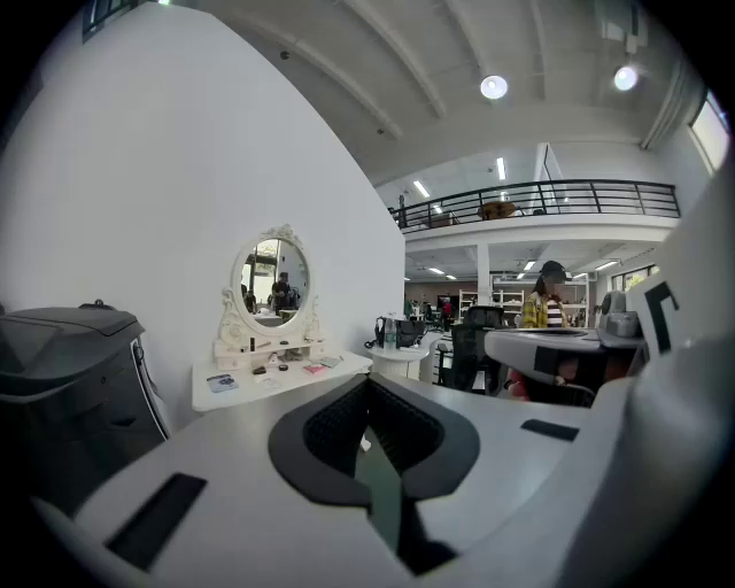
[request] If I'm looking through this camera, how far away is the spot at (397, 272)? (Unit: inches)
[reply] 87.3 inches
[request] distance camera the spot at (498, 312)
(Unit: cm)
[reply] 114.0 centimetres
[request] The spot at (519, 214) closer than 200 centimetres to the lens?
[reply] No
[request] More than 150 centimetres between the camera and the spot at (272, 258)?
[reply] No
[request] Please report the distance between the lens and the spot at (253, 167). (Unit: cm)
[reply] 81.0 centimetres
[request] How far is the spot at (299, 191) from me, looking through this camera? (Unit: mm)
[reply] 1083 millimetres
